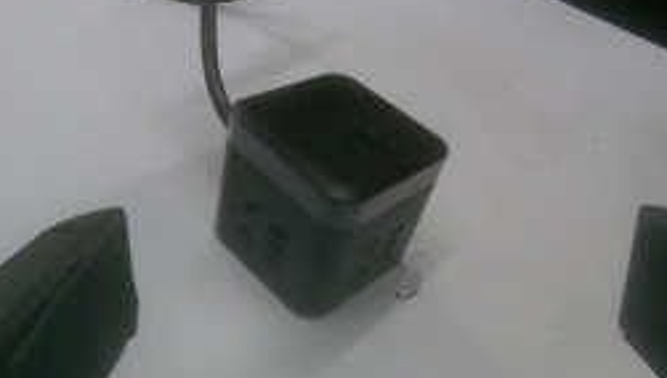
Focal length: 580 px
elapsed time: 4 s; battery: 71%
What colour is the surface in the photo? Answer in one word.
White
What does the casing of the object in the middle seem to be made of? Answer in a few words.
Hard plastic
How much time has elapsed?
The elapsed time is 4 s.
How much distance lies between the cube at (x=330, y=190) and point (x=152, y=33), point to point?
A string stretched from the cube at (x=330, y=190) to point (x=152, y=33) would measure 0.212 m.
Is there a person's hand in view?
No, there is no hand in view.
